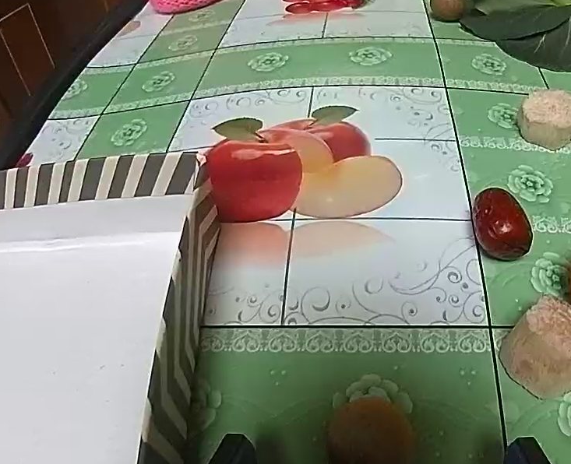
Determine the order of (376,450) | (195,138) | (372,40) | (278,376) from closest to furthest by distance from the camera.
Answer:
(376,450) → (278,376) → (195,138) → (372,40)

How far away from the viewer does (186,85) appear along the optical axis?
27.5 cm

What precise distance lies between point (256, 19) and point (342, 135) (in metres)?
0.163

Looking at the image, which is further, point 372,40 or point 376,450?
point 372,40

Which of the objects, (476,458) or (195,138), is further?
(195,138)

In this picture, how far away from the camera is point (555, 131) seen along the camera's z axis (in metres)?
0.188

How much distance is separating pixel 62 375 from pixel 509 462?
14.3 cm

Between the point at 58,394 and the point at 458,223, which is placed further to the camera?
the point at 458,223

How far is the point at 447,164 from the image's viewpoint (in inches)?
7.69

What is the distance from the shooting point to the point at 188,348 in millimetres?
139

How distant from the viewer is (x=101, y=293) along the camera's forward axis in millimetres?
170

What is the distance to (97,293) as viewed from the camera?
0.559 feet

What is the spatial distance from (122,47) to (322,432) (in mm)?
321

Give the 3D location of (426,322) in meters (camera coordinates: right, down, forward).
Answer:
(0.045, 0.029, 0.148)

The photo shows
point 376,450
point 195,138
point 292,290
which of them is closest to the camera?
point 376,450

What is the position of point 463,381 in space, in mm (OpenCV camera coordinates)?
(53, 44, 132)

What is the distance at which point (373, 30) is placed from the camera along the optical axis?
29.0 centimetres

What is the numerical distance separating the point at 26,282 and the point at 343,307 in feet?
0.425

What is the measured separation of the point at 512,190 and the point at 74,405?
0.603 ft

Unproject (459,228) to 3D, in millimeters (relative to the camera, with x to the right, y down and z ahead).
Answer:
(64, -3, 172)

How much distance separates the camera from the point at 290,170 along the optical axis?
0.206 m

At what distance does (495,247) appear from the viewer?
0.154 metres

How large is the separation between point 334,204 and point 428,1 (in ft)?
0.740
